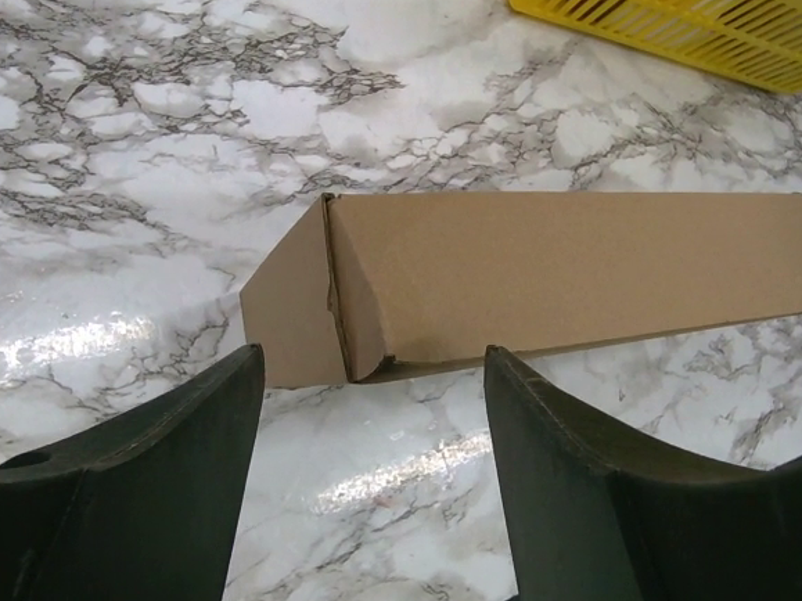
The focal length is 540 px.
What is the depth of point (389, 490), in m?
0.351
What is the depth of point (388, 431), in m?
0.357
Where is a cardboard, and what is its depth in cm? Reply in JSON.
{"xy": [387, 287], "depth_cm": 16.9}
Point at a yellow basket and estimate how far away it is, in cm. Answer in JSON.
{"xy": [747, 17], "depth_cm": 45.3}
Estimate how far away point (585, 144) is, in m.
0.472
